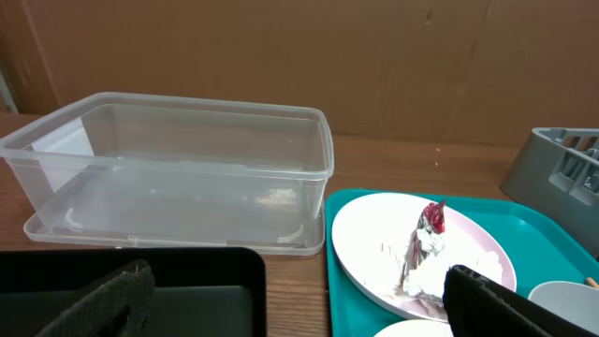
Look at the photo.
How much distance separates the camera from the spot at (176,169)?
Around 264 mm.
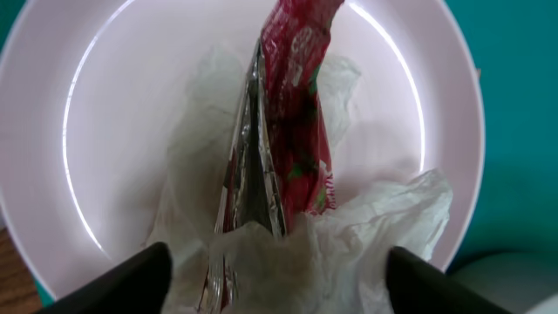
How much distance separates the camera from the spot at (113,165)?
Around 122 mm.
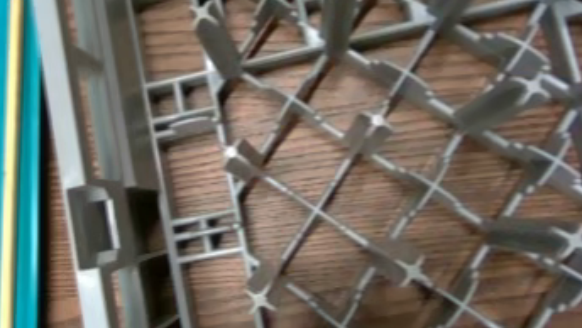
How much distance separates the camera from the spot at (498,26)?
Around 284 mm.
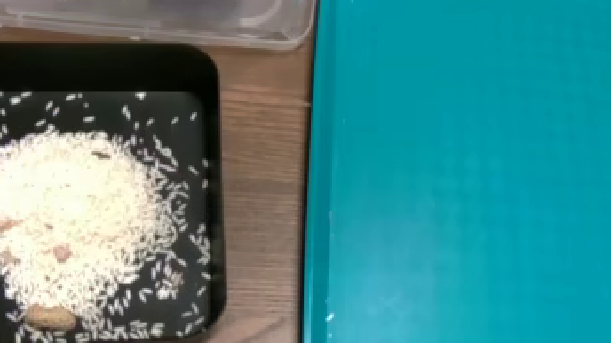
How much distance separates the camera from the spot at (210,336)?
Around 335 mm.
